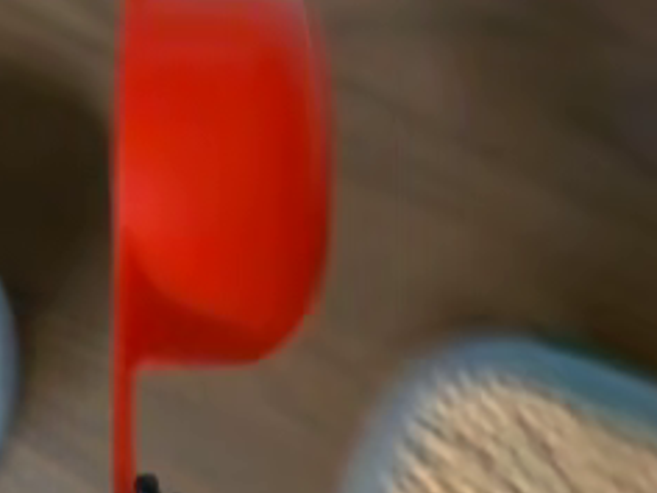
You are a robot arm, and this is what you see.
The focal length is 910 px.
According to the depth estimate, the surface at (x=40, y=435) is 36 centimeters from the camera.
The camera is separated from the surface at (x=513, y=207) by 41 centimeters.
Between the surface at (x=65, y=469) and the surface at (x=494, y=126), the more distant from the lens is the surface at (x=494, y=126).
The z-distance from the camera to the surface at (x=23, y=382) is 37 centimeters.
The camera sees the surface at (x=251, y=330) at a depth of 11 centimeters.
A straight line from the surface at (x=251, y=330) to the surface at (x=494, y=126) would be 33 centimeters long.
